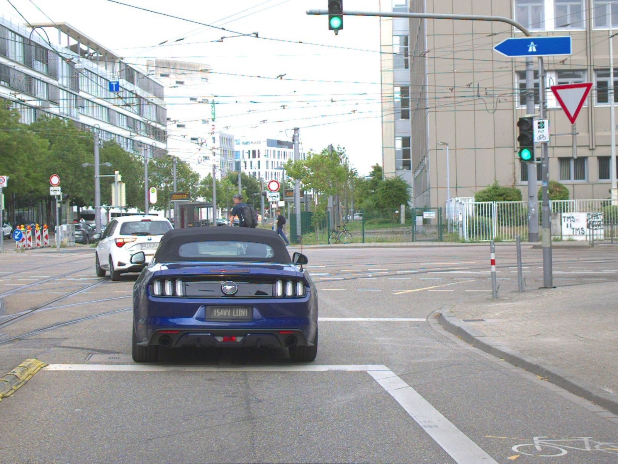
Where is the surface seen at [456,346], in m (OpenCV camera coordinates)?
(1.76, 1.35, 15.85)

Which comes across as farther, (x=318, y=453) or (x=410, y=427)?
(x=410, y=427)

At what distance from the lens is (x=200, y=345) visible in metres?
12.5

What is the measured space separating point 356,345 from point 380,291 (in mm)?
9580

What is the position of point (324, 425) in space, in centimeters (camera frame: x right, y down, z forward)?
(11, 141, 972)

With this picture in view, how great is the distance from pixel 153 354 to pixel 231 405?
272cm

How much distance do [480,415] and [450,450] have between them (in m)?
1.63

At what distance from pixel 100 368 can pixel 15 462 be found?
489 cm

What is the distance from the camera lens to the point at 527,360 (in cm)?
1374

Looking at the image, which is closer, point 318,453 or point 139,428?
point 318,453

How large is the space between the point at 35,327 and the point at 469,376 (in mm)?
7373

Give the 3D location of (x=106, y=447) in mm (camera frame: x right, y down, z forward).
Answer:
(-1355, 1434, 8846)

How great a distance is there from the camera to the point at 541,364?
13084 millimetres

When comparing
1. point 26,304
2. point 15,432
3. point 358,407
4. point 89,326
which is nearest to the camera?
point 15,432

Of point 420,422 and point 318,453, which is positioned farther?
point 420,422

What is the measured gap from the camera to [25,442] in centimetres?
895

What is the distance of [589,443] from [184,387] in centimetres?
412

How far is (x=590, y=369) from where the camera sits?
12.4 m

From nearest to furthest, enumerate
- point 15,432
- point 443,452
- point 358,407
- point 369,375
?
point 443,452 → point 15,432 → point 358,407 → point 369,375

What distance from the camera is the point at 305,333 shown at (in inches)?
497

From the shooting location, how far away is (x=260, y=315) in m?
12.6

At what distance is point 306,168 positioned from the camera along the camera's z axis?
2826 inches

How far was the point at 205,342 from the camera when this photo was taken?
41.4 feet
